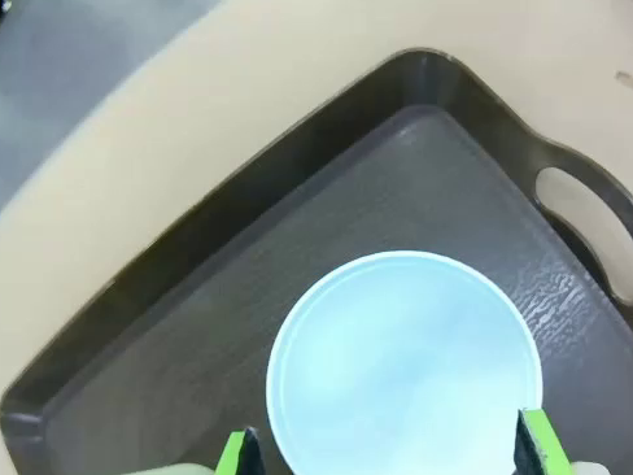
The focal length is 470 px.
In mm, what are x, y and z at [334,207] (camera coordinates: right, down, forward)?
(10, -17, 261)

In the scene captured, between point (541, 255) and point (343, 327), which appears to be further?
point (541, 255)

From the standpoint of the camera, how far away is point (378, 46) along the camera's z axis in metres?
0.285

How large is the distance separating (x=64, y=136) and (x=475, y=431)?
5.693 feet

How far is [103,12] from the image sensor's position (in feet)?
5.504

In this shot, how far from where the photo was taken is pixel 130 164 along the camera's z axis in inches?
12.32

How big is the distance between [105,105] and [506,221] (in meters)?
0.299

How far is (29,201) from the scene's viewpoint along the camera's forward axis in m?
0.336

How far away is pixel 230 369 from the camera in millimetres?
252

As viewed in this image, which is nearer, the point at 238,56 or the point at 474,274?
the point at 474,274

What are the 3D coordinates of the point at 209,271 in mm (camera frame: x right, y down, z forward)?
(-63, 20, 272)

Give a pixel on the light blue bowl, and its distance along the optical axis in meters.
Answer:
[400, 386], 0.180 meters

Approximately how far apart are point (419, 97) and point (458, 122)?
0.088 ft

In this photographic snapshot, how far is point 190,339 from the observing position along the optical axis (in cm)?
26.4

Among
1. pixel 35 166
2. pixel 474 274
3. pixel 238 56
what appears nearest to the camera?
pixel 474 274

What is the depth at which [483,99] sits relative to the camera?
234mm

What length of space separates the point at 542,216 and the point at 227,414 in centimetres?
20.2

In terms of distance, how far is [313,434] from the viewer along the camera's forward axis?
0.182m
